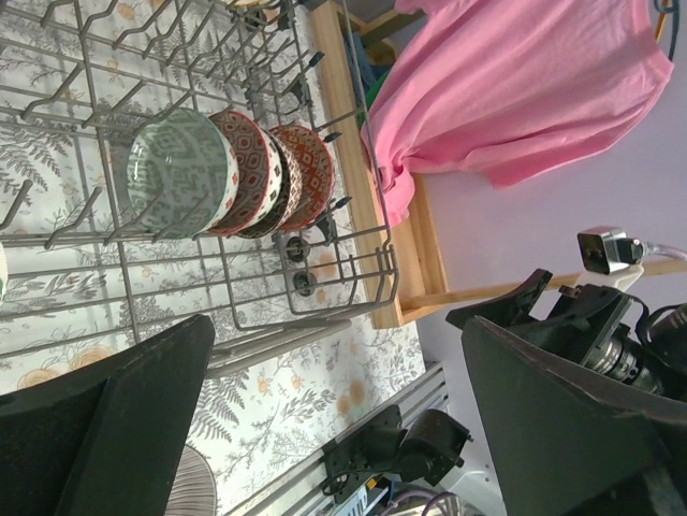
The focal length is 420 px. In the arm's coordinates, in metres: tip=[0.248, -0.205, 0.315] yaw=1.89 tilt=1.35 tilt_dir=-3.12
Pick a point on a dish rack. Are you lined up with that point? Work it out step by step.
Dish rack: pixel (93, 70)
Spot straight below the gripper: (27, 362)
Gap right in the image ≈ -0.004 m
Gap up in the image ≈ 0.280 m
Image right, in the arm's axes = (cos(yaw), sin(yaw)) = (cos(1.89), sin(1.89)) = (-0.314, 0.949)
Image up, in the arm's axes = (-sin(yaw), cos(yaw)) = (-0.949, -0.314)
Move = gap right × image right + gap up × image up = -0.004 × (-0.314, 0.949) + 0.280 × (-0.949, -0.314) = (-0.264, -0.092) m
Goal = tip + move = (0.248, -0.205) + (-0.264, -0.092) = (-0.016, -0.297) m
Length of the move = √((-0.264)² + (-0.092)²) = 0.280 m
Lined up (within 0.02 m)? 0.280 ≥ 0.02, so no
